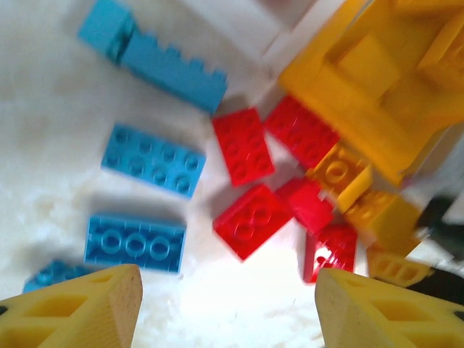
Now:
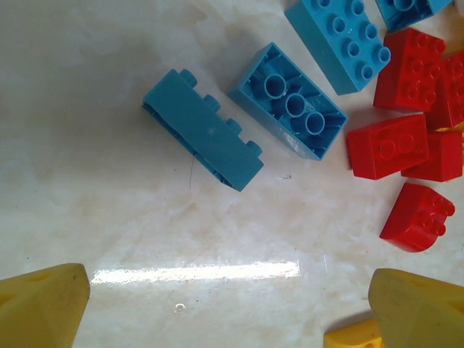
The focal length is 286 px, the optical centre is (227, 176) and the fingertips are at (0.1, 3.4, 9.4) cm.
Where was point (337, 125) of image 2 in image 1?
[180, 242]
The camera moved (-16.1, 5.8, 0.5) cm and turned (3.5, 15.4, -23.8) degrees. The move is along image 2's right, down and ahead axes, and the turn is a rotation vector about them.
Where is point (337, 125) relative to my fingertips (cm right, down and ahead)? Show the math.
In image 1: (180, 242)
Lens distortion: small
Corrected for the turn = (180, 242) rotated by (-3.5, -15.4, 23.8) degrees = (66, 223)
Parallax in x = 66 - 337 = -271 px
Pixels from centre = 66 - 227 = -161 px
Depth = (focal length * move right - pixels from centre * move ahead) / parallax = (286 * (-16.1) - (-161) * 0.5) / (-271) = (-4604.6 - (-80.5)) / (-271) = -4524.1 / (-271) = 16.7 cm
Right of the camera = (x - centre x) * depth / focal length = (337 - 227) * 16.7 / 286 = 6.4 cm
Down from the camera = (y - centre y) * depth / focal length = (125 - 176) * 16.7 / 286 = -3.0 cm
Offset = (right, down, depth) - fingertips = (6.4, -3.0, 16.7) - (0.1, 3.4, 9.4) = (6.3, -6.4, 7.3) cm
Between the fingers? no
